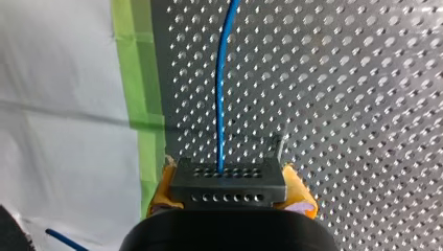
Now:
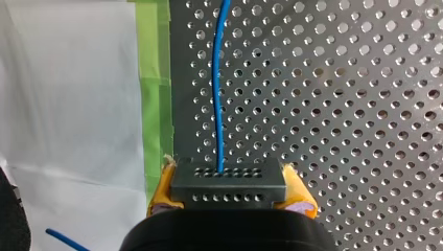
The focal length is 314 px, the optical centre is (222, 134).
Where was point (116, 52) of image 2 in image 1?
[121, 159]
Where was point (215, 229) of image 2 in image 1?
on the gripper
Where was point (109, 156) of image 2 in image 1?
[112, 228]
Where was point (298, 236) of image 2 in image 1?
on the gripper
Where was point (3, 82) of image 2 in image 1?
[19, 161]
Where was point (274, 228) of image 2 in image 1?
on the gripper
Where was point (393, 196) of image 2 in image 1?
out of view
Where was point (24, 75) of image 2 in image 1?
[39, 160]
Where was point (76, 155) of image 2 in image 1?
[84, 222]
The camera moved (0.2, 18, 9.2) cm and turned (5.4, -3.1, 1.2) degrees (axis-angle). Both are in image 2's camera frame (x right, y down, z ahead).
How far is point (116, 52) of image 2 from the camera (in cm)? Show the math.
In image 1: (121, 159)
Lens distortion: small
With the camera's turn undone = (121, 159) rotated by (-5.4, 3.1, -1.2) degrees = (139, 190)
Disparity in y = 190 - 52 = 138 px
Pixels from centre = 190 - 134 = 56 px
Depth = (focal length * move down - pixels from centre * move ahead) / disparity = (314 * 18 - 56 * 9.2) / 138 = (5652 - 515.2) / 138 = 5136.8 / 138 = 37.2 cm
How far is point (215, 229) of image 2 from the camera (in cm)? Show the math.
In image 1: it moves with the camera, so can't triangulate
Depth by eye ≈ 8.1 cm
